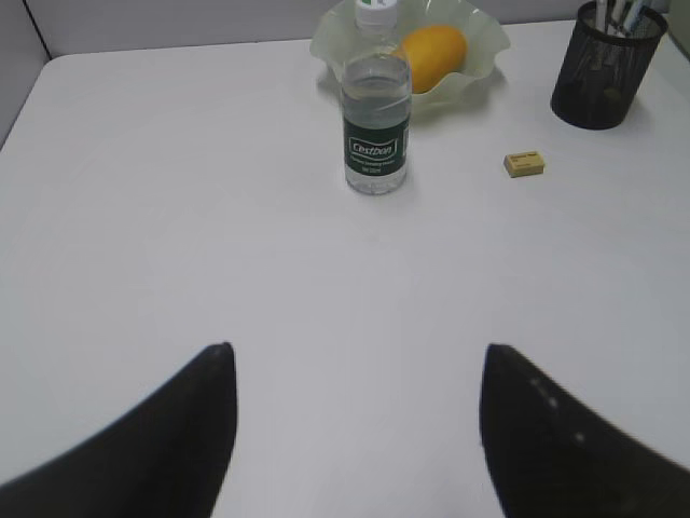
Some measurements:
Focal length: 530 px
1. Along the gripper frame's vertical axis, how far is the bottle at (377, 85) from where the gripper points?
1.6 inches up
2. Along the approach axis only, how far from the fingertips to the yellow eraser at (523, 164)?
about 15.3 inches
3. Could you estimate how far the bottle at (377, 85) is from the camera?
about 16.0 inches
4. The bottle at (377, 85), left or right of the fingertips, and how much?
0.8 inches to the right
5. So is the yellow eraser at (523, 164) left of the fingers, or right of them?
right
